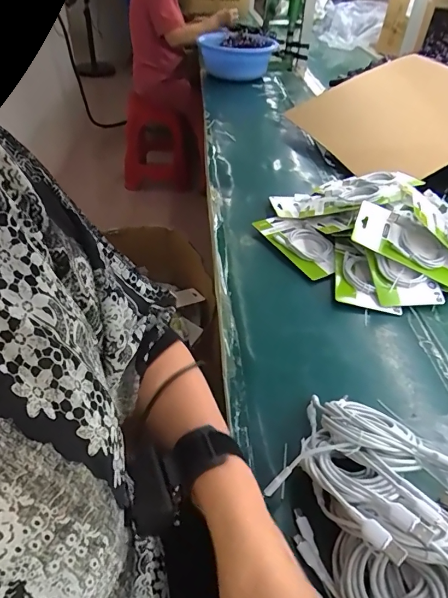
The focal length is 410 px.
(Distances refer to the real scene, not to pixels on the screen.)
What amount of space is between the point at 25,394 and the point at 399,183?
75.7 cm

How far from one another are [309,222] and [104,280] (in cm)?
52.2

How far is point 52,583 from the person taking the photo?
0.701ft

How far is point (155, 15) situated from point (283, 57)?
2.052 ft

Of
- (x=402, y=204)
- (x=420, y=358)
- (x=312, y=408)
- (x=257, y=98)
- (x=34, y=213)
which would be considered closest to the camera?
(x=34, y=213)

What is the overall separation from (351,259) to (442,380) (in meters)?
0.236

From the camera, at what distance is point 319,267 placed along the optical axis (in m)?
0.676

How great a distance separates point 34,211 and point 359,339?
462 mm

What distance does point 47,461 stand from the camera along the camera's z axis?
0.215 metres

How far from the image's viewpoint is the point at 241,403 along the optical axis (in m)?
0.479

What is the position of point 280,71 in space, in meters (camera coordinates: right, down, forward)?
(0.251, -1.021, 1.829)

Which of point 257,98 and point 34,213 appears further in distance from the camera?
point 257,98

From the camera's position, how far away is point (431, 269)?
61.6 cm

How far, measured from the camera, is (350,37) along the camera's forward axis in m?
2.148

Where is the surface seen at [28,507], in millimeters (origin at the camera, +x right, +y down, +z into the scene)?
(-100, 107, 209)

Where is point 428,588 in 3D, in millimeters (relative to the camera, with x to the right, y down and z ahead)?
(155, 219, 308)

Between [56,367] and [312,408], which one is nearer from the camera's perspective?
[56,367]

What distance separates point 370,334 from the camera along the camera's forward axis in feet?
1.920

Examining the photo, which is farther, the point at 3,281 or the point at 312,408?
the point at 312,408

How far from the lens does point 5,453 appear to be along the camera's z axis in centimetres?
20.1

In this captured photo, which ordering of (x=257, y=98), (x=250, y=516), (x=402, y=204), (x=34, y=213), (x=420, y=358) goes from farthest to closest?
(x=257, y=98), (x=402, y=204), (x=420, y=358), (x=250, y=516), (x=34, y=213)

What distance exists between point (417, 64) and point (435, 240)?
851 millimetres

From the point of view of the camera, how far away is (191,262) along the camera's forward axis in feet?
3.655
